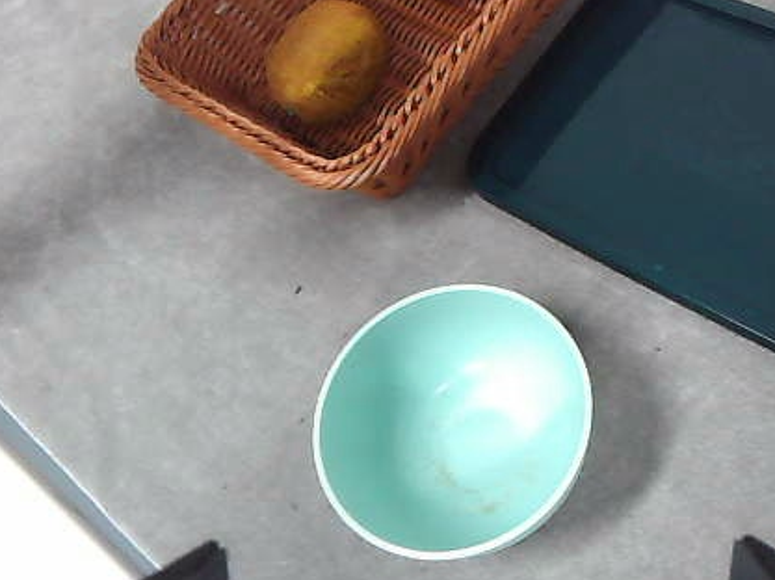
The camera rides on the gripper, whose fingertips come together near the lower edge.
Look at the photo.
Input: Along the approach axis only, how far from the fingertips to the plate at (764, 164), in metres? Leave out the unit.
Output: 0.313
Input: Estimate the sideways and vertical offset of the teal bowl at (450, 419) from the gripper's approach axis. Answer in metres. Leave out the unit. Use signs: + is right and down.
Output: (-0.014, 0.098)
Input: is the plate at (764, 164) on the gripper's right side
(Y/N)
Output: Y
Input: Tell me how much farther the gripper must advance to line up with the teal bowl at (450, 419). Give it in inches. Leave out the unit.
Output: 10.3
